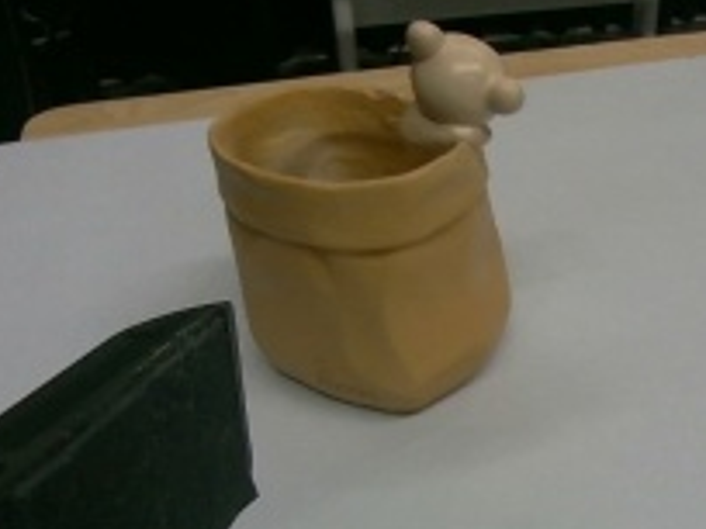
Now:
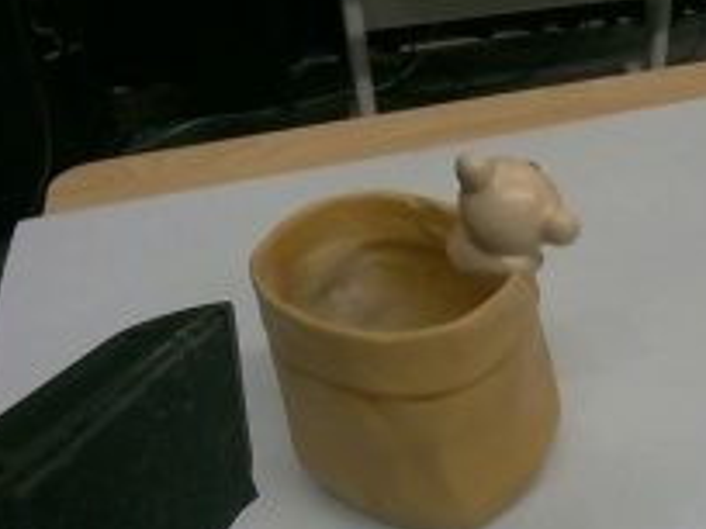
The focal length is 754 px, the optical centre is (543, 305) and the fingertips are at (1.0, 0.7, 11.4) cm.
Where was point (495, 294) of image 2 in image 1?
[443, 155]
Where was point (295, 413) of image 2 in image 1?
[249, 281]
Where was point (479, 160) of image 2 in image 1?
[428, 28]
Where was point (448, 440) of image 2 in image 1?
[394, 300]
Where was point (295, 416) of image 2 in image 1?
[249, 285]
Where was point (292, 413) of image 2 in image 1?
[246, 282]
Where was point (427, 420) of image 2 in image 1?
[373, 276]
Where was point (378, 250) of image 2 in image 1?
[339, 144]
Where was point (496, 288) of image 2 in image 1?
[444, 152]
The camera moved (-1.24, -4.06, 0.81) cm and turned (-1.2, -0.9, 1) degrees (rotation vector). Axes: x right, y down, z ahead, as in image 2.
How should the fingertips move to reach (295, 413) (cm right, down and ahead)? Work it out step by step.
Match in image 1: (249, 281)
Lens distortion: small
Corrected for the turn = (249, 281) rotated by (1.2, 0.9, -1) degrees = (262, 270)
Parallax in y = 270 - 413 = -143 px
Pixels from centre = 270 - 305 = -35 px
Depth = (focal length × move down - pixels from centre × move ahead) / parallax = (754 × (-4.06) - (-35) × 0.81) / (-143) = (-3061.24 - (-28.35)) / (-143) = -3032.89 / (-143) = 21.2 cm
Right of the camera = (x - centre x) × depth / focal length = (295 - 543) × 21.2 / 754 = -7.0 cm
Down from the camera = (y - centre y) × depth / focal length = (413 - 305) × 21.2 / 754 = 3.0 cm
From the fingertips = (right, down, depth) - fingertips = (-7.0, 3.0, 21.2) - (1.0, 0.7, 11.4) = (-8.0, 2.3, 9.8) cm
Would the fingertips close on that exact spot? no
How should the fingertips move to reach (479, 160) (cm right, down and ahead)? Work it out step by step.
Match in image 1: (428, 28)
Lens distortion: small
Corrected for the turn = (428, 28) rotated by (1.2, 0.9, -1) degrees = (434, 13)
Parallax in y = 13 - 160 = -147 px
Pixels from centre = 13 - 305 = -292 px
Depth = (focal length × move down - pixels from centre × move ahead) / parallax = (754 × (-4.06) - (-292) × 0.81) / (-147) = (-3061.24 - (-236.52)) / (-147) = -2824.72 / (-147) = 19.2 cm
Right of the camera = (x - centre x) × depth / focal length = (479 - 543) × 19.2 / 754 = -1.6 cm
Down from the camera = (y - centre y) × depth / focal length = (160 - 305) × 19.2 / 754 = -3.7 cm
From the fingertips = (right, down, depth) - fingertips = (-1.6, -3.7, 19.2) - (1.0, 0.7, 11.4) = (-2.6, -4.4, 7.8) cm
Would the fingertips close on that exact spot? no
